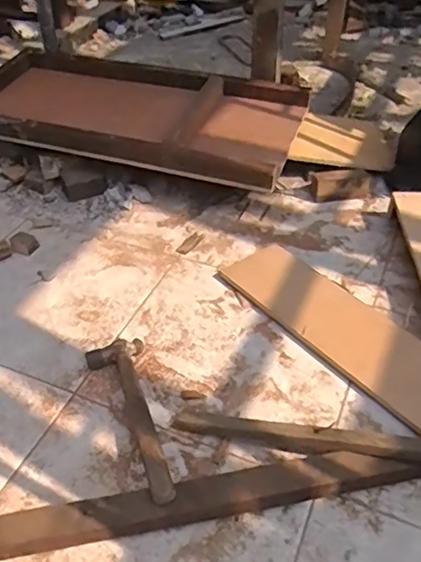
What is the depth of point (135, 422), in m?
0.795
